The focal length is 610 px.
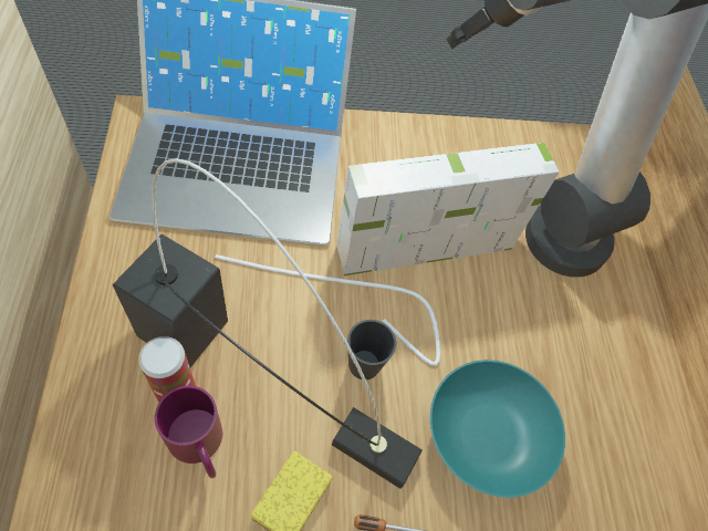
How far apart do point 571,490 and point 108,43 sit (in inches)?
87.33

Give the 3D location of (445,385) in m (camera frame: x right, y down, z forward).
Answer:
(0.126, 0.166, 0.843)

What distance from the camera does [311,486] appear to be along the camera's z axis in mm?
766

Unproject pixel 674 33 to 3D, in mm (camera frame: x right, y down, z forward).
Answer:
(370, -268, 703)

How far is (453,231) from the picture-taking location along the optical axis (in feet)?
3.019

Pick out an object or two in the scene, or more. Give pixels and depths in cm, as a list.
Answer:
- sponge [292, 495]: 75.9 cm
- screwdriver [377, 524]: 76.2 cm
- box [440, 206]: 85.0 cm

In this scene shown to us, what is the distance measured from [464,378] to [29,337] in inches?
29.17

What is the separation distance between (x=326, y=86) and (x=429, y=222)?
1.097ft

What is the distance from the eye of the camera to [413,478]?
0.812 meters

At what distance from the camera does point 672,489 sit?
0.842 meters

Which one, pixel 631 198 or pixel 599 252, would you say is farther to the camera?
pixel 599 252

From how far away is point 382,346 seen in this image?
863 millimetres

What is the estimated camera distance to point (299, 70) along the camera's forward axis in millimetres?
1031

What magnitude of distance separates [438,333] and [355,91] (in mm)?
1579

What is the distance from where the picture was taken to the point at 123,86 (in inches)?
85.99

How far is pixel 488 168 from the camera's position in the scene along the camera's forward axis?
83.5 centimetres

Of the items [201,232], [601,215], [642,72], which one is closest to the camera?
[642,72]
